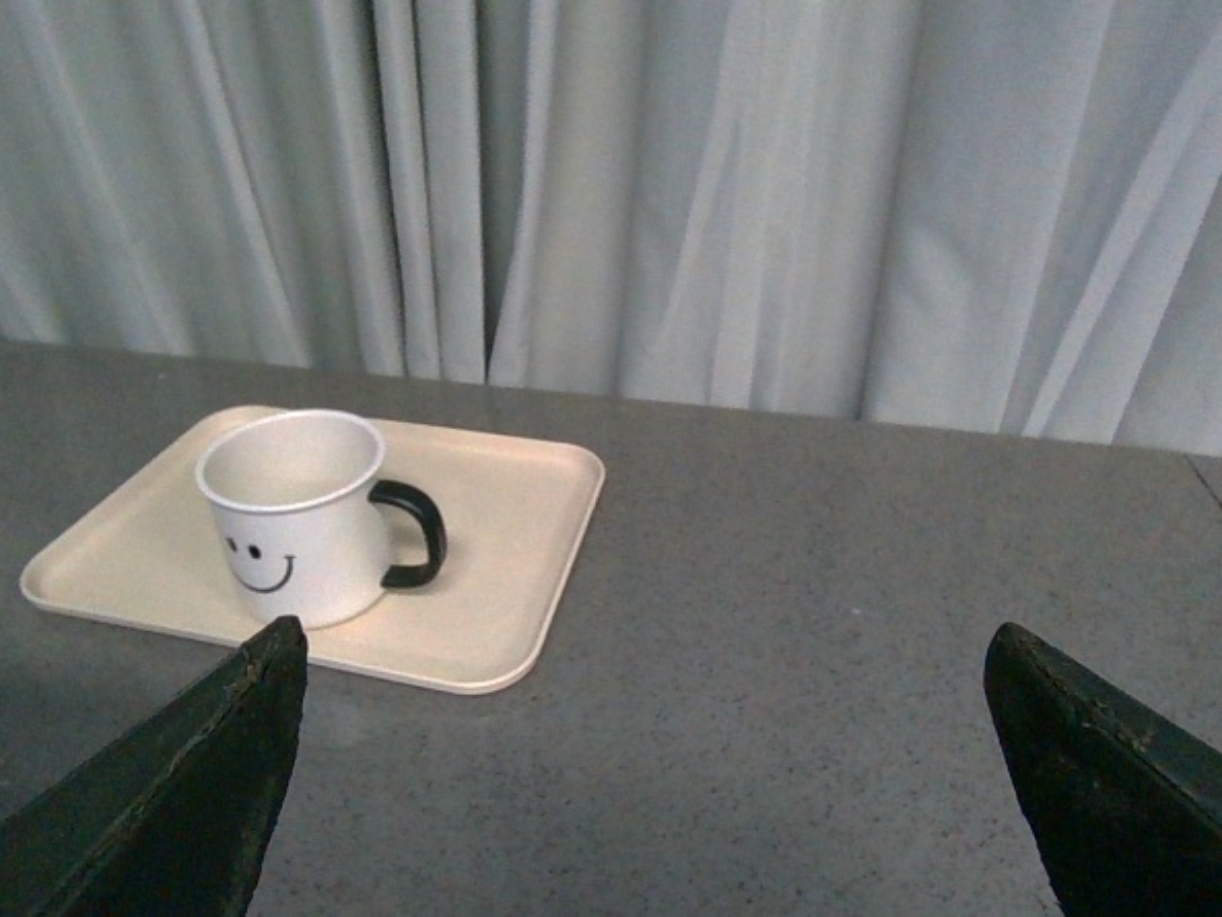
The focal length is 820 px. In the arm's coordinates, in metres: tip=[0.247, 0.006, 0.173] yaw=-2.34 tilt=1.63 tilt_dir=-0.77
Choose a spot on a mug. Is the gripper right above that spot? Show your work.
Mug: pixel (312, 514)
Where the gripper would land: below the image
Error right in the image ≈ -0.139 m
Error up in the image ≈ 0.260 m
Image right, in the arm's axes = (cos(yaw), sin(yaw)) = (cos(-2.34), sin(-2.34)) = (-0.696, -0.718)
Image up, in the arm's axes = (-sin(yaw), cos(yaw)) = (0.718, -0.696)
Move = error right × image right + error up × image up = -0.139 × (-0.696, -0.718) + 0.260 × (0.718, -0.696) = (0.283, -0.081) m
Goal = tip + move = (0.247, 0.006) + (0.283, -0.081) = (0.530, -0.075) m
Distance to move = √(0.283² + (-0.081)²) = 0.294 m
Lined up (within 0.02 m)? 0.294 ≥ 0.02, so no
